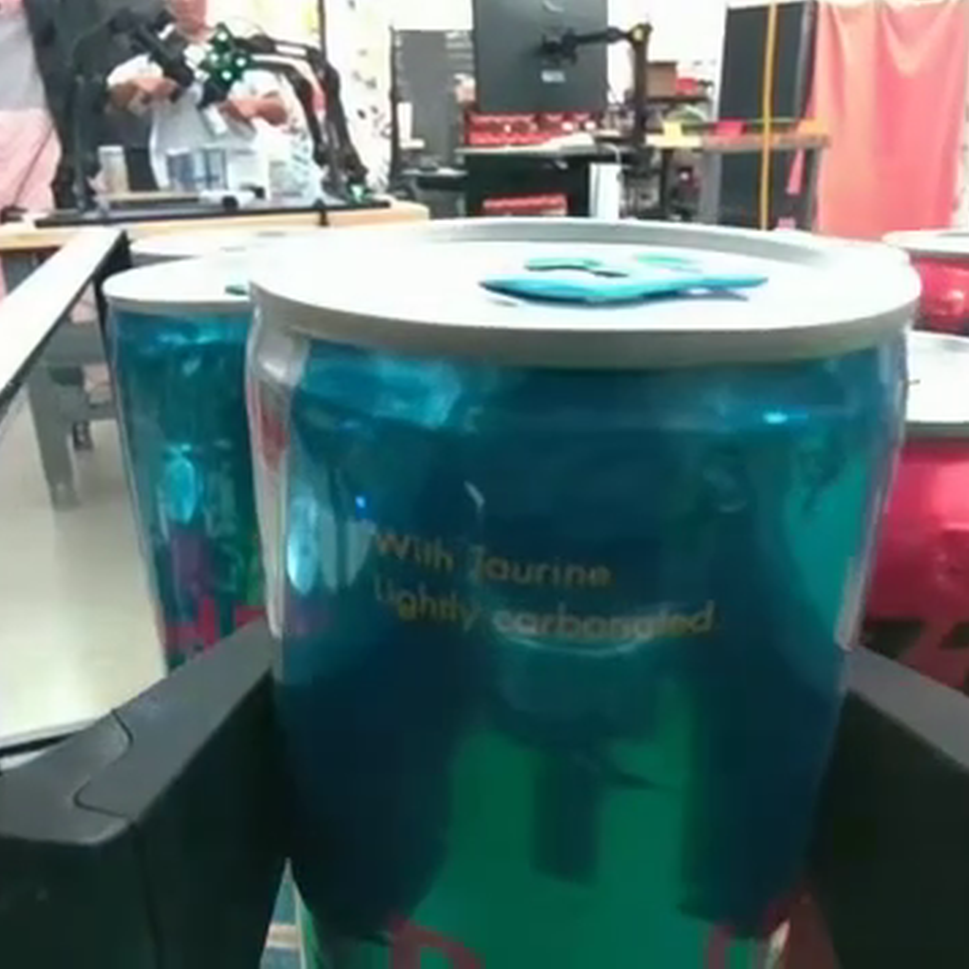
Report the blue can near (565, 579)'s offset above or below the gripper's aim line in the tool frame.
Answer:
0.028m up
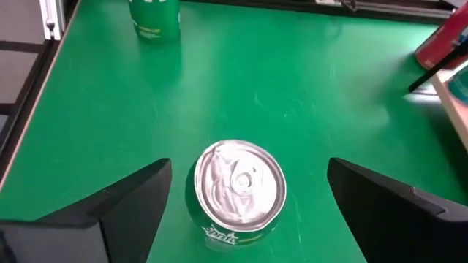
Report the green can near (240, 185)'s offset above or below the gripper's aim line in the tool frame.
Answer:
0.021m down
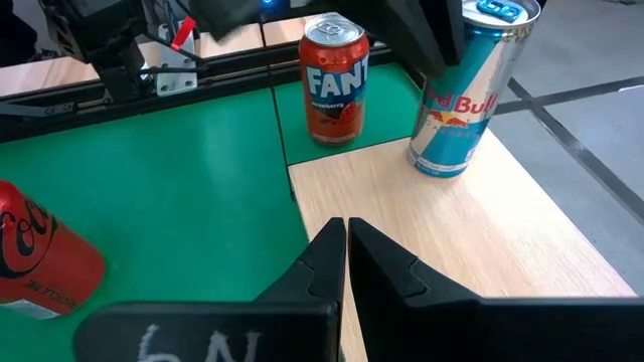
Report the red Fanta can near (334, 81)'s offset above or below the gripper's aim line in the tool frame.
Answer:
0.035m up
